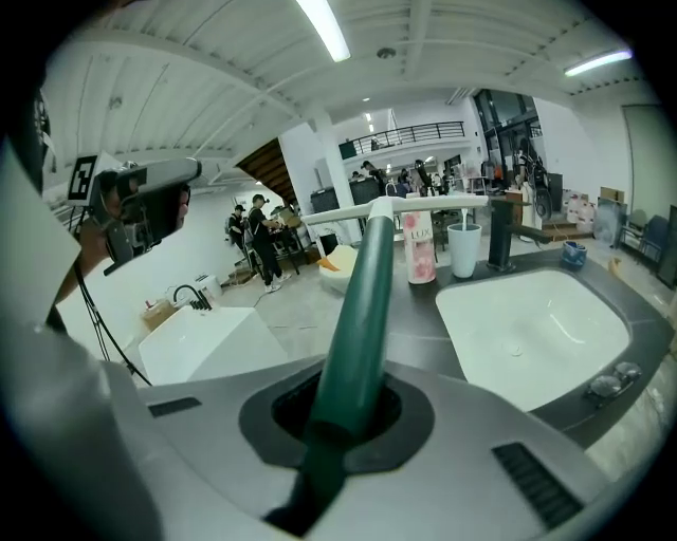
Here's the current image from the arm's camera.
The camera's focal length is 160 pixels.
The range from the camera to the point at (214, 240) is 359.0cm.
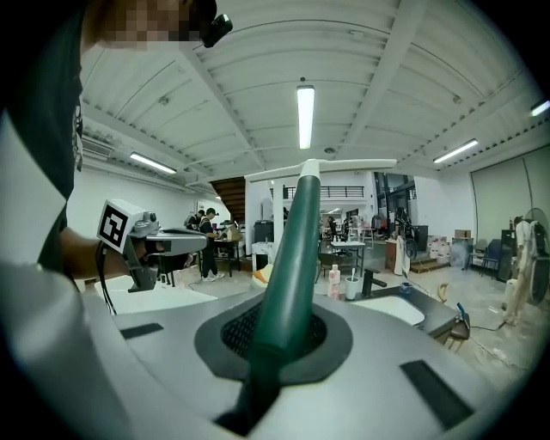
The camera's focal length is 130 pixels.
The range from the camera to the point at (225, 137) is 215.5cm.
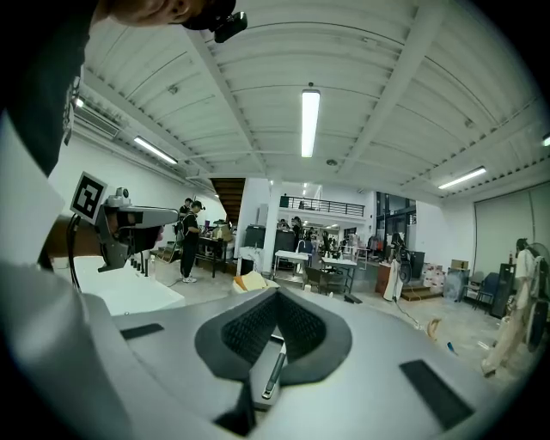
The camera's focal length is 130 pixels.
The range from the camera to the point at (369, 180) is 285.0cm.
